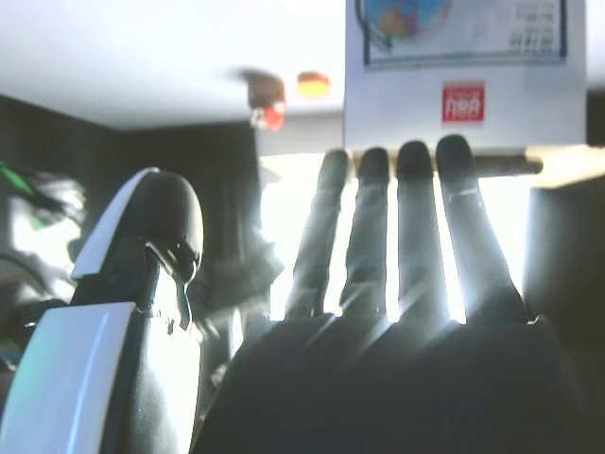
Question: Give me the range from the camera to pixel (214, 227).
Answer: 843 mm

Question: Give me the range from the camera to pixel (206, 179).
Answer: 830 mm

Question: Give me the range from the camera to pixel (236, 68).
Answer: 462 mm

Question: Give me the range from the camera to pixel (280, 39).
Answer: 380 mm

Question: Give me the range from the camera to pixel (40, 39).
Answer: 361 mm

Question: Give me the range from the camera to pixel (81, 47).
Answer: 388 mm

